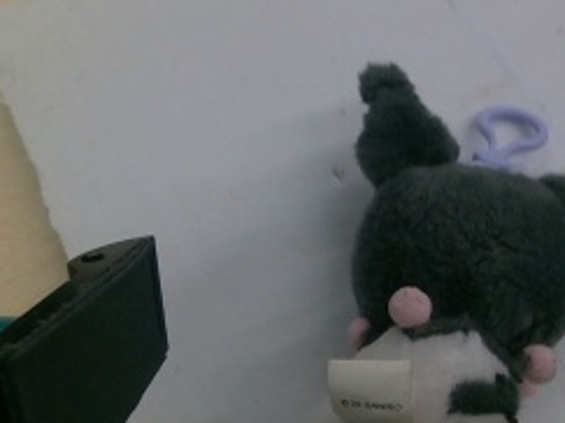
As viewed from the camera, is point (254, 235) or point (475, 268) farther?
point (254, 235)

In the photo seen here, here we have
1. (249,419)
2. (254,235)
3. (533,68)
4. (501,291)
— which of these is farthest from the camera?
(533,68)

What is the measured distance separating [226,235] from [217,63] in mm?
77

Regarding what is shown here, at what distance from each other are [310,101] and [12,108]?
116 mm

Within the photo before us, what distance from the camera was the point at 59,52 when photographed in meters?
0.223

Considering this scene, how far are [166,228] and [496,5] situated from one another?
17.3cm

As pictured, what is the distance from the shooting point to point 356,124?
7.84 inches

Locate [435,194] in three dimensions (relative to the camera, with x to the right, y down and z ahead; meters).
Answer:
(0.041, -0.005, 0.130)

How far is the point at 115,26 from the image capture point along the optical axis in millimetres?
227

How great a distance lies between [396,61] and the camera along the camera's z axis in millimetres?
210

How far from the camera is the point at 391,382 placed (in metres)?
0.102

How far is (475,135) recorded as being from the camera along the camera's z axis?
193 millimetres

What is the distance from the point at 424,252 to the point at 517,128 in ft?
0.333

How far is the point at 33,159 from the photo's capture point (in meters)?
0.204

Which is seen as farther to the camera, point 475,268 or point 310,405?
point 310,405

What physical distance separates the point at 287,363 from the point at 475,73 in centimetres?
14.1

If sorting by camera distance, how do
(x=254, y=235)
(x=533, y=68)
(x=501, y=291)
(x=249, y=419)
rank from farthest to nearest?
1. (x=533, y=68)
2. (x=254, y=235)
3. (x=249, y=419)
4. (x=501, y=291)

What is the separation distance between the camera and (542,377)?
0.378 feet

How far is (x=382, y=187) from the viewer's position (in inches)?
5.70

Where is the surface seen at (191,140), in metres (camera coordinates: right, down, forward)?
(-0.034, -0.027, 0.201)

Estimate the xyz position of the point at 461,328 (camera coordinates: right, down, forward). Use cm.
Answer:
(4.3, 2.8, 11.5)

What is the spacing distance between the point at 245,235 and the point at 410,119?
0.071 metres

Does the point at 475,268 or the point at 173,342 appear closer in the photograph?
the point at 475,268
